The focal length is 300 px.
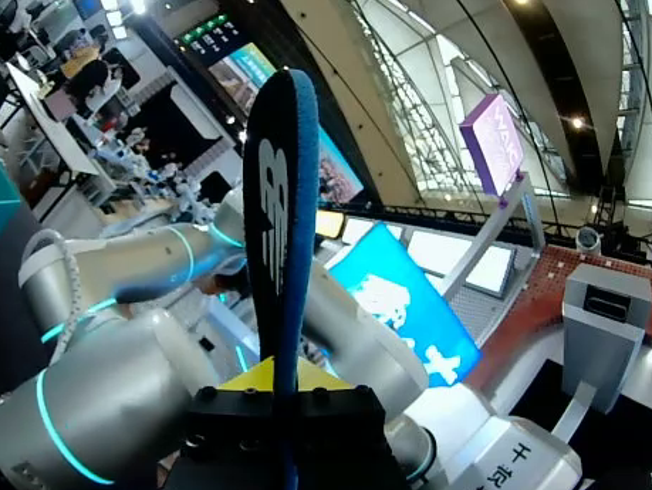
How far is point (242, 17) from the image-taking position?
5684mm

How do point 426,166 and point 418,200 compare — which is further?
point 418,200

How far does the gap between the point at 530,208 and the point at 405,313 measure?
5.720 feet

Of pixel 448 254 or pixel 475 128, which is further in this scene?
pixel 448 254

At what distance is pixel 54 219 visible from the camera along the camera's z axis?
1.717 metres

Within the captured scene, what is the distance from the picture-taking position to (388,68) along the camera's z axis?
5393 mm

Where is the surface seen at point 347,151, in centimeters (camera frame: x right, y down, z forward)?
(52.3, -216.1, 673.0)

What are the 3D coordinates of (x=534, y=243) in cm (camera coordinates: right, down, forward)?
(204.2, -1.0, 240.9)

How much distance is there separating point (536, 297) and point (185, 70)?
25.311 feet

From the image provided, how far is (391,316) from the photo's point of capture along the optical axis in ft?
4.673

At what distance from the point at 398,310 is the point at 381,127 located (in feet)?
18.407

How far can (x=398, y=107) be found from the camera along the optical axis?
19.042 ft

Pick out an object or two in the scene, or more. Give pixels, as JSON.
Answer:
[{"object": "insole", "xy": [280, 222]}]

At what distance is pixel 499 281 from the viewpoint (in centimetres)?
254.2

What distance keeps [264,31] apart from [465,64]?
466.5cm

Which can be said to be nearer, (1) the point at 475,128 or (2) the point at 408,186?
(1) the point at 475,128

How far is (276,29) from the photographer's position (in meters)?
5.640

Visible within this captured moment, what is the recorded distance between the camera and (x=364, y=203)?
7011 millimetres
